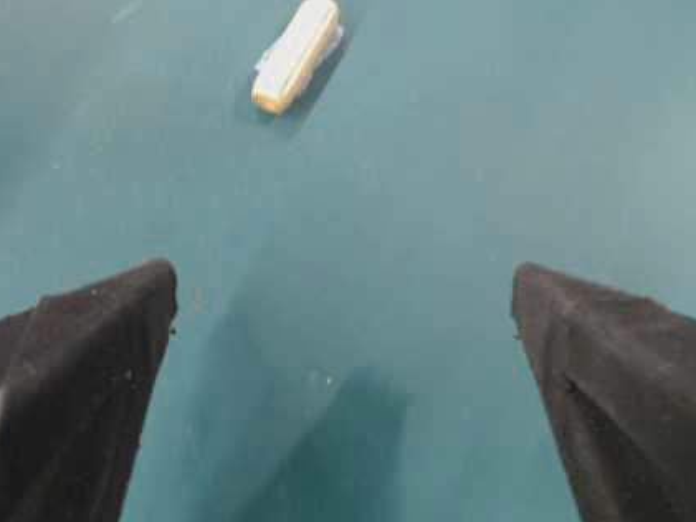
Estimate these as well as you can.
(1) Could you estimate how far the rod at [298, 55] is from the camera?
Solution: Its depth is about 21.1 centimetres.
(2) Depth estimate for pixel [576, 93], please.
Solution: It's roughly 22.6 centimetres from the lens.
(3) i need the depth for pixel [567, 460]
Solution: Roughly 13.5 centimetres.
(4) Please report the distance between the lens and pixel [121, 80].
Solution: Roughly 20.8 centimetres.
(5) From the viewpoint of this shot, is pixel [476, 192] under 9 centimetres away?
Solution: Nope.
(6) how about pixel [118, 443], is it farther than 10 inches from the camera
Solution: Nope.
